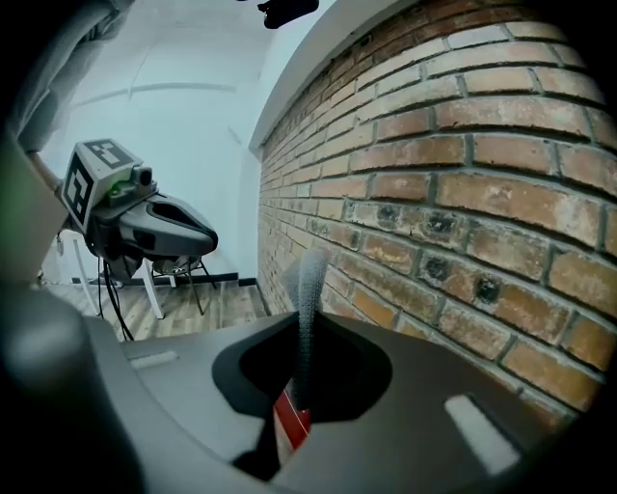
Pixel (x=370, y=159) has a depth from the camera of 10.4 in.
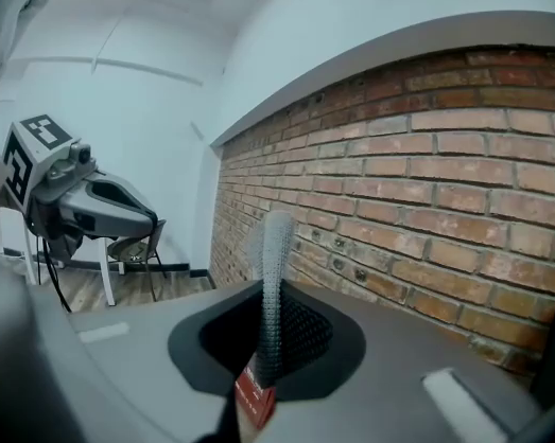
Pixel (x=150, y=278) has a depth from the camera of 43.5 in.
